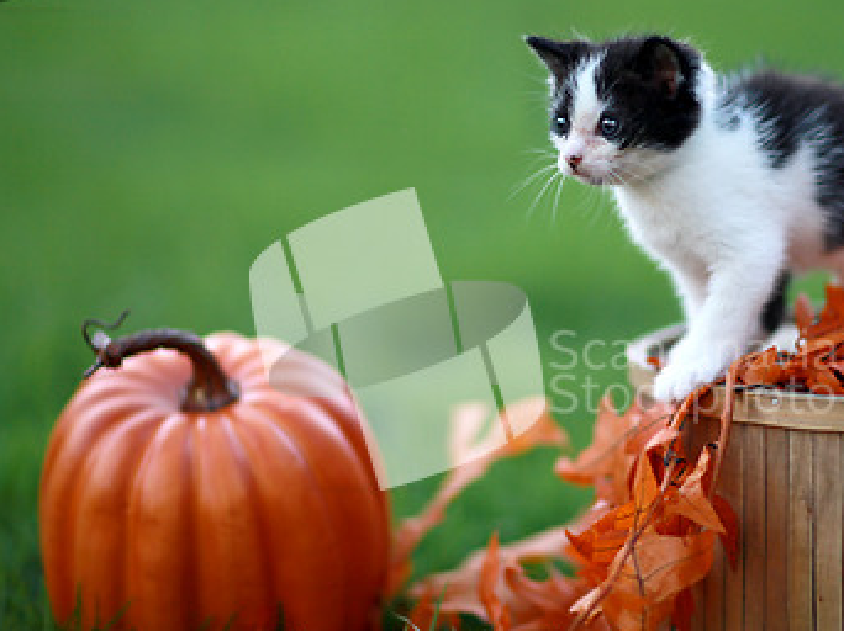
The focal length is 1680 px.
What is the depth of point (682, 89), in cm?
77.4
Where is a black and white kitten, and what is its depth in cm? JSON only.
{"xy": [744, 181], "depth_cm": 79.2}
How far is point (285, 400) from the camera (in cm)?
85.8
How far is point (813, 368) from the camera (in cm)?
73.2
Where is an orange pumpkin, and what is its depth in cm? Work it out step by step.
Location: (211, 504)
Edges: (55, 432), (381, 585)
Size in pixels = sqrt((381 - 55)^2 + (585 - 432)^2) = 360 px
Physical size: about 17.5 cm
Distance = focal length * physical size / size in pixels = 1680 * 17.5 / 360 = 81.7 cm
